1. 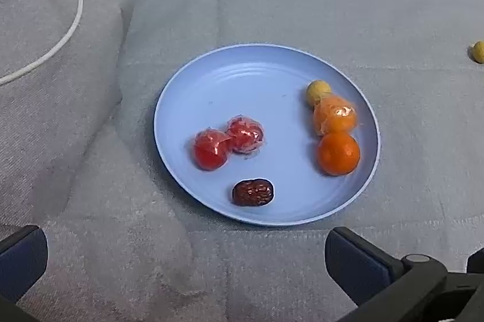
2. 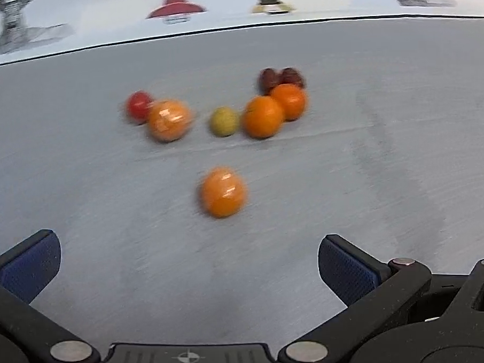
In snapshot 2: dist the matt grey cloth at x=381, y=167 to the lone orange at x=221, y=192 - 14.7 cm
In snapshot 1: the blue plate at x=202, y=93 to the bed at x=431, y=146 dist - 23.4 cm
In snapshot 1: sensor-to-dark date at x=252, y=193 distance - 33.1 cm
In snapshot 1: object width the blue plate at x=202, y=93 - 20.1 cm
